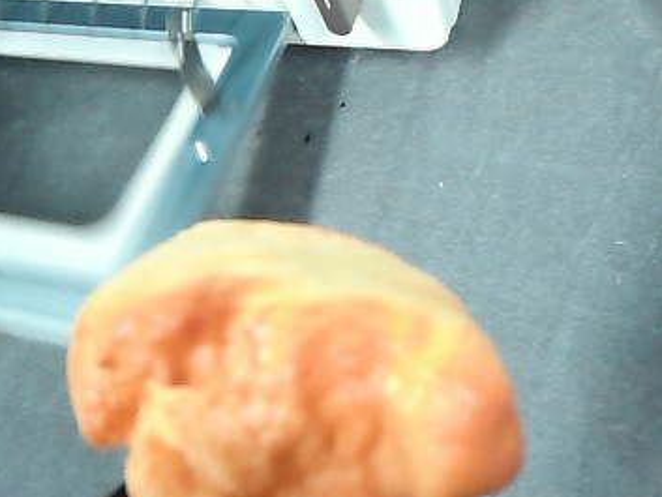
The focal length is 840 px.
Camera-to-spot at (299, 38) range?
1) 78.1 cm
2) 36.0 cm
2
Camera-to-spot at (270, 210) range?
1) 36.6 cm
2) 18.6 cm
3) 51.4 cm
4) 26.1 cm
1
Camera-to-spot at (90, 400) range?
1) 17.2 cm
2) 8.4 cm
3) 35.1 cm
2
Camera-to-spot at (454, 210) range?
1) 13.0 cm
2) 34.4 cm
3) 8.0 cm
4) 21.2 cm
2
